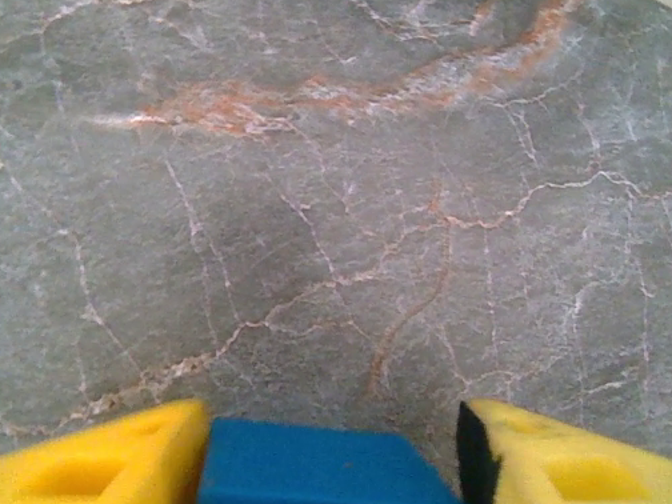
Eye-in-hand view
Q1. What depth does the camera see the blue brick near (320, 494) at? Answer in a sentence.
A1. Its depth is about 8 cm.

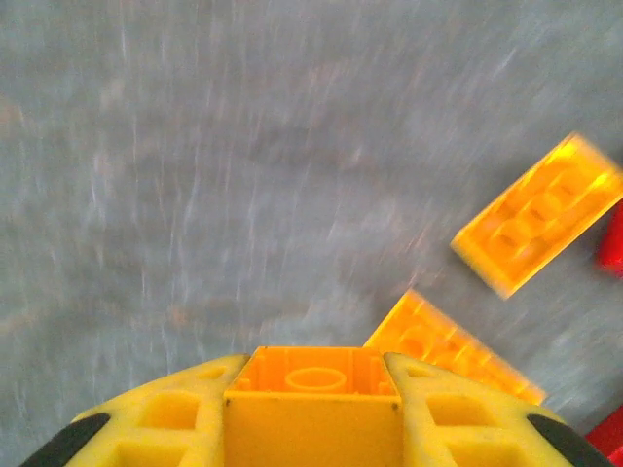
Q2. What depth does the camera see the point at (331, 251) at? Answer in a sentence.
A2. Its depth is about 19 cm.

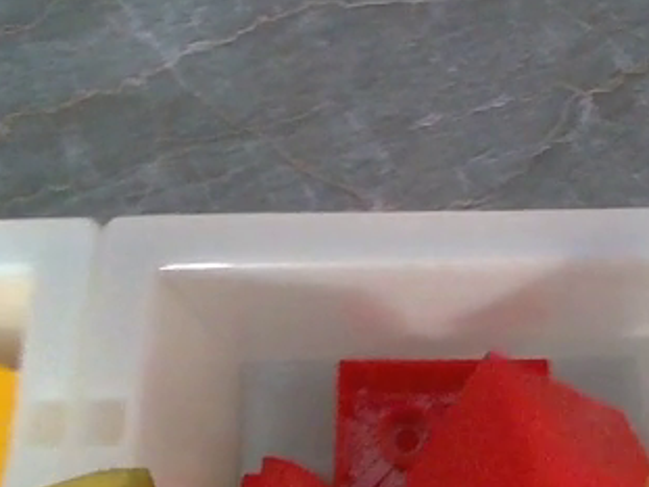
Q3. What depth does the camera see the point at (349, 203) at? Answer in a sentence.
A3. Its depth is about 23 cm.

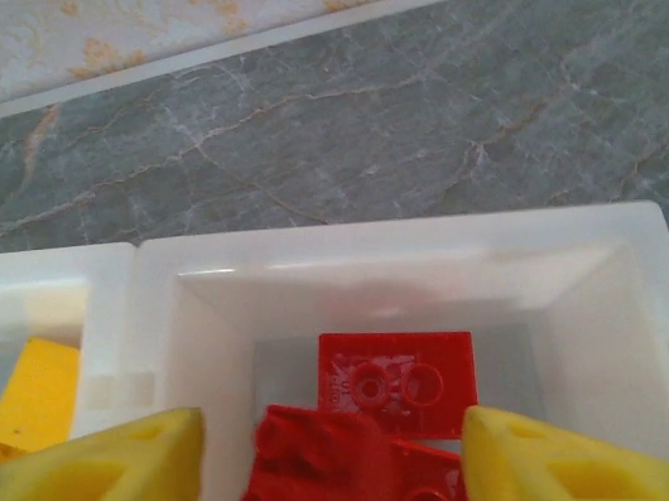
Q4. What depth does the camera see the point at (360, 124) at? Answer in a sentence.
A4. Its depth is about 22 cm.

